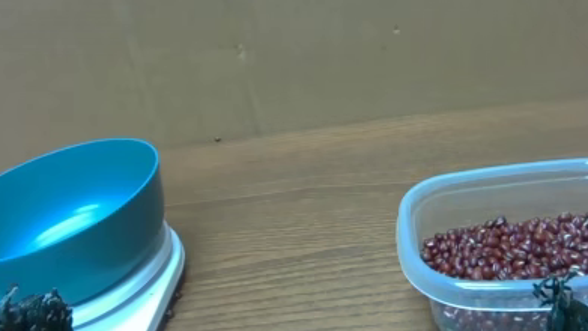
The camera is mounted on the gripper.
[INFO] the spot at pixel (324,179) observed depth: 0.515 m
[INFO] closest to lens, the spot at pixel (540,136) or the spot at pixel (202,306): The spot at pixel (202,306)
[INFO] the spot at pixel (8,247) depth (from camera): 0.412 m
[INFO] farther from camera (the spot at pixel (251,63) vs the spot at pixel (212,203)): The spot at pixel (251,63)
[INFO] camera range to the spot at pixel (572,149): 0.466 m
